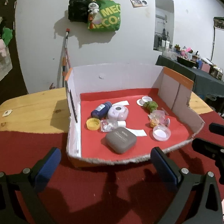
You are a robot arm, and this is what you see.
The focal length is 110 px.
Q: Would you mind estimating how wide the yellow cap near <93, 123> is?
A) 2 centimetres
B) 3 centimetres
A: B)
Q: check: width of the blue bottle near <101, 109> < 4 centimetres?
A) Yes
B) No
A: A)
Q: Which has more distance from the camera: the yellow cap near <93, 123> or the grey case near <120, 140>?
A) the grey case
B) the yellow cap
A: B)
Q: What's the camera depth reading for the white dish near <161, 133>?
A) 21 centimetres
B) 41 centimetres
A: A)
